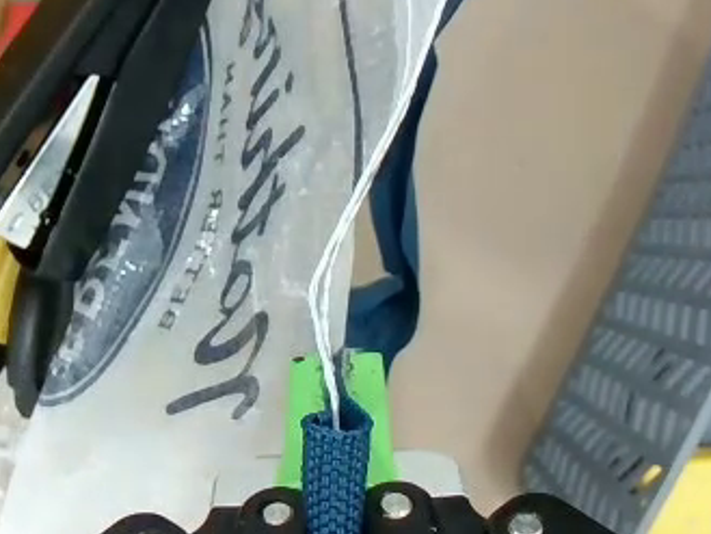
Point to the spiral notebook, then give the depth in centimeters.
This image doesn't seem to have a spiral notebook in it.
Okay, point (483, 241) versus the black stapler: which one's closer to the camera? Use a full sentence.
Of point (483, 241) and the black stapler, the one in front from the camera's view is the black stapler.
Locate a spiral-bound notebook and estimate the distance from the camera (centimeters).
I can't spot any spiral-bound notebook.
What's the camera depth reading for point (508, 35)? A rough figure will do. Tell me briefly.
Along the camera's viewing axis, point (508, 35) is 36 cm out.
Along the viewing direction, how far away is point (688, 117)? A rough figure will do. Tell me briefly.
The picture puts point (688, 117) at a depth of 36 cm.
